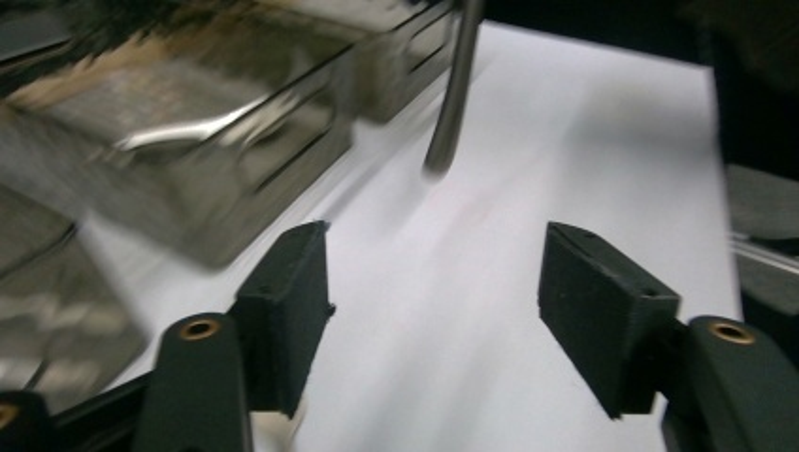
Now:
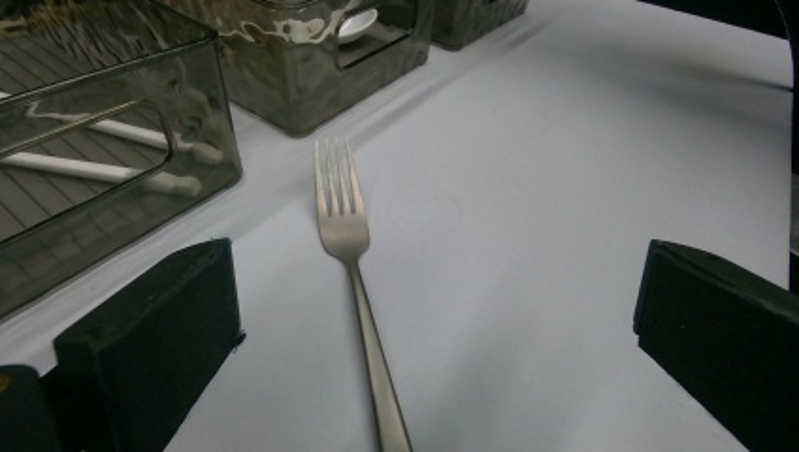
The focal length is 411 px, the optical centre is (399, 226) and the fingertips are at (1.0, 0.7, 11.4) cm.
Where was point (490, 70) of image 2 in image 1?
[420, 146]
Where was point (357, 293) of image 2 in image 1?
out of view
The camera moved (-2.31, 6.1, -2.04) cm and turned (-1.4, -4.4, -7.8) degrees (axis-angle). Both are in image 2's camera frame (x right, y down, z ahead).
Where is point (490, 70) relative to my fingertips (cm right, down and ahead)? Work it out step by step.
Same point in image 1: (420, 146)
Lens distortion: small
With the camera's turn undone = (420, 146) rotated by (1.4, 4.4, 7.8) degrees = (463, 141)
Parallax in y = 141 - 70 = 71 px
Pixels from centre = 141 - 226 = -85 px
Depth = (focal length · move down - pixels from centre · move ahead) / parallax = (411 · 6.1 - (-85) · (-2.04)) / 71 = (2507.1 - 173.4) / 71 = 2333.7 / 71 = 32.9 cm
Right of the camera = (x - centre x) · depth / focal length = (490 - 399) · 32.9 / 411 = 7.3 cm
Down from the camera = (y - centre y) · depth / focal length = (70 - 226) · 32.9 / 411 = -12.5 cm
From the fingertips = (right, down, depth) - fingertips = (7.3, -12.5, 32.9) - (1.0, 0.7, 11.4) = (6.3, -13.2, 21.5) cm
If I closed now, would that point be between the fingertips? no
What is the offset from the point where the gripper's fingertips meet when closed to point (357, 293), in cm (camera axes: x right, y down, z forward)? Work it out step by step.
Same point in image 1: out of view, so can't triangulate
Estimated depth ≈ 17.7 cm
Right of the camera = (x - centre x) · depth / focal length = (357 - 399) · 17.7 / 411 = -1.8 cm
Down from the camera = (y - centre y) · depth / focal length = (293 - 226) · 17.7 / 411 = 2.9 cm
From the fingertips = (right, down, depth) - fingertips = (-1.8, 2.9, 17.7) - (1.0, 0.7, 11.4) = (-2.8, 2.2, 6.3) cm
If I closed now, would that point be between the fingertips? no
